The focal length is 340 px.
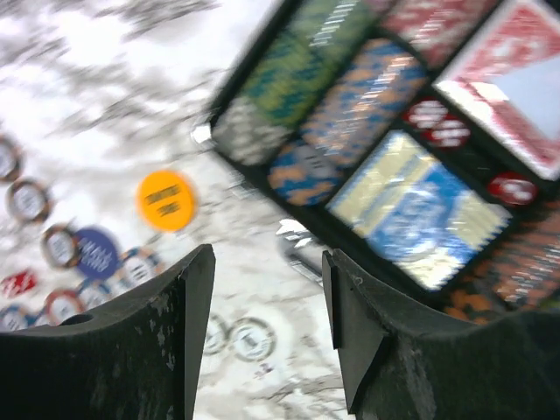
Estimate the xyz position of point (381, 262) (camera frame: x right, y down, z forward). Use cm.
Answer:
(6.5, 3.3, 22.8)

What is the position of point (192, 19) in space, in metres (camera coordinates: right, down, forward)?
(-0.064, -0.137, 0.241)

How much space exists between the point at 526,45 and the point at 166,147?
24.3cm

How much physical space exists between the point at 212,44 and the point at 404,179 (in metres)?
0.164

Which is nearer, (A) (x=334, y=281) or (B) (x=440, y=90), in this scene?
(A) (x=334, y=281)

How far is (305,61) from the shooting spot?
0.631 feet

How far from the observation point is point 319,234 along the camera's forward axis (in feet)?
0.717

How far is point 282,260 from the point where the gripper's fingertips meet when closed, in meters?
0.122

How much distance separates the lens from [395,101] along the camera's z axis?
0.637 feet

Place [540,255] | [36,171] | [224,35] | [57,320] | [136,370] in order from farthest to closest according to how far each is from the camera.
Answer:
[57,320] → [36,171] → [224,35] → [540,255] → [136,370]

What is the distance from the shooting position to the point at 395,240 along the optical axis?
22.4 centimetres

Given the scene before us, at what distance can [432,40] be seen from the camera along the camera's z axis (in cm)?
18.1

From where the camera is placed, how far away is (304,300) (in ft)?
0.900

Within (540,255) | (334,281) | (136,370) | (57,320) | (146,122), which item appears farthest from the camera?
(57,320)

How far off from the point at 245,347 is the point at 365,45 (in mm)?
244

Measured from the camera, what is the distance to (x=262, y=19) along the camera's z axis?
234 millimetres

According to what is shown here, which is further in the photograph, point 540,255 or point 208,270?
point 540,255

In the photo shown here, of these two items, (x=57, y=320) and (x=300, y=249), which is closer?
(x=300, y=249)

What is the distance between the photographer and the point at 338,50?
19.3 cm

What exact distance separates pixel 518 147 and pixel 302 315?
19.0cm

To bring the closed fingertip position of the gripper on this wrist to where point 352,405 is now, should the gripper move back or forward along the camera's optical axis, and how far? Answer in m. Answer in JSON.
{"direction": "back", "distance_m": 0.049}

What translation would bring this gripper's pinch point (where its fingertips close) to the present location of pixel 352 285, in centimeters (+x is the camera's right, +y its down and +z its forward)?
(2.6, 0.2, -5.0)

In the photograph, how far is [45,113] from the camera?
274 mm

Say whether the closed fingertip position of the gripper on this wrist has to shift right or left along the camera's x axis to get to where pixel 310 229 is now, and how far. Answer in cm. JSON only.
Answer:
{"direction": "right", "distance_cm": 2.3}

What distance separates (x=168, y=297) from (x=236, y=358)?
22.6cm

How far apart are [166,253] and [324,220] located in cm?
14.1

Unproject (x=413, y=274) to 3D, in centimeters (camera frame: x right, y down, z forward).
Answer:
(8.7, 4.1, 22.7)
